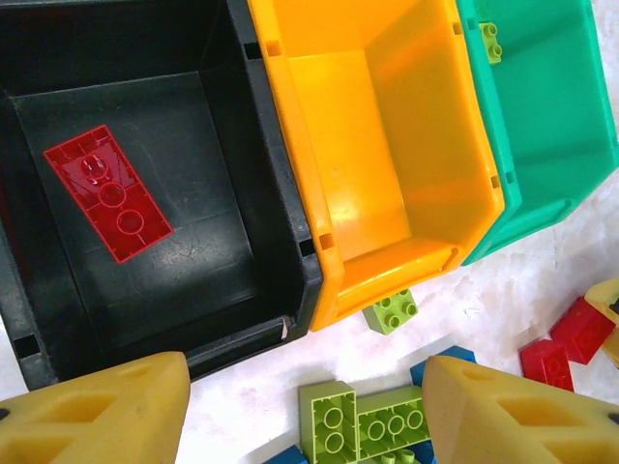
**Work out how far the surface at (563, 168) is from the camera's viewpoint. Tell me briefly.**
The depth of the surface at (563, 168) is 29.3 cm.

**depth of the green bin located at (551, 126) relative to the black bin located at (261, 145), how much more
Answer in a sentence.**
The camera's distance to the green bin located at (551, 126) is greater than its distance to the black bin located at (261, 145) by 11.9 cm.

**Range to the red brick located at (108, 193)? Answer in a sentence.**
The depth of the red brick located at (108, 193) is 18.9 cm.

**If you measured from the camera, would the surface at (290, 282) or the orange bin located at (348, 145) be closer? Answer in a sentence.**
For the surface at (290, 282) versus the orange bin located at (348, 145), closer to the camera is the surface at (290, 282).

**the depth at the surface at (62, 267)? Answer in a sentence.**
The distance from the camera to the surface at (62, 267) comes out to 18.7 cm.

